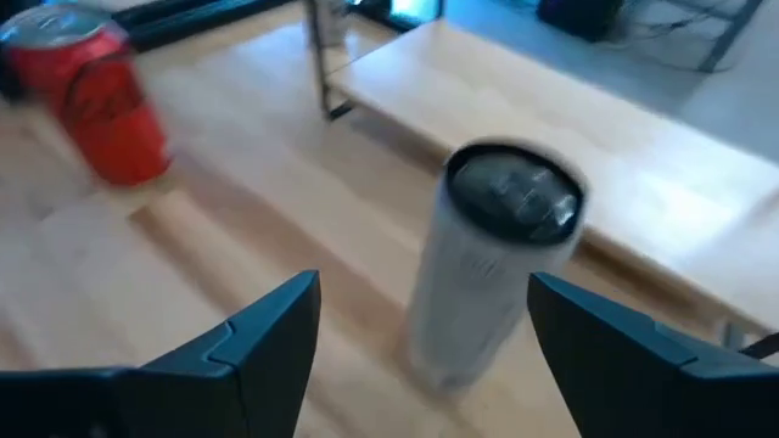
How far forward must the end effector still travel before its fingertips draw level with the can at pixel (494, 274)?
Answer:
approx. 3.1cm
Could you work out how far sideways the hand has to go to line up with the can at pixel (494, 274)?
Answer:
right: 2.5cm
